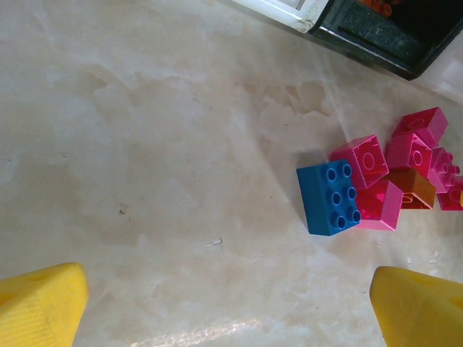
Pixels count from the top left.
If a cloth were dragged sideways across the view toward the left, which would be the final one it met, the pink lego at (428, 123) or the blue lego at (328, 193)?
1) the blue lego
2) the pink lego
1) the blue lego
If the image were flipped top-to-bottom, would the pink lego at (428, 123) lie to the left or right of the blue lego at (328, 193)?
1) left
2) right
2) right
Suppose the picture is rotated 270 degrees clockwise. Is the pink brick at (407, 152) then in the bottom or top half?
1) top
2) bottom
1) top
